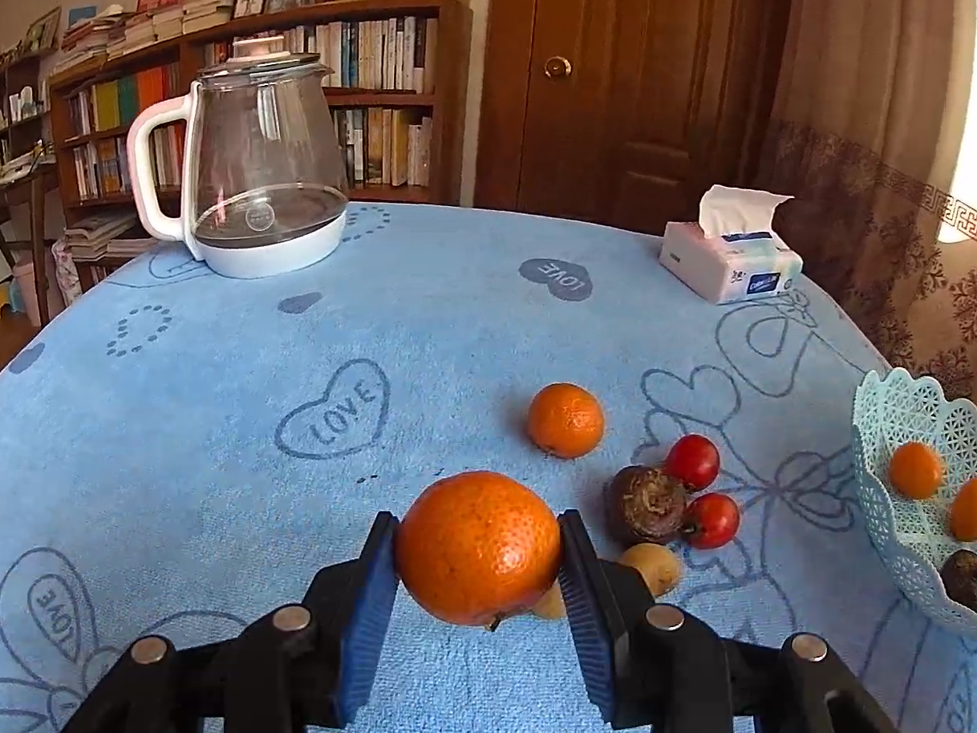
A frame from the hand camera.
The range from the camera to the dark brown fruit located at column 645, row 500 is 8 inches.
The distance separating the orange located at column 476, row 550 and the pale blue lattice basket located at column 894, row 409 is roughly 13 inches.
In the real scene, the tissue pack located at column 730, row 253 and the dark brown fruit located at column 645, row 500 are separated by 11 inches, point to point.
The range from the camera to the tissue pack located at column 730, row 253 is 15 inches.
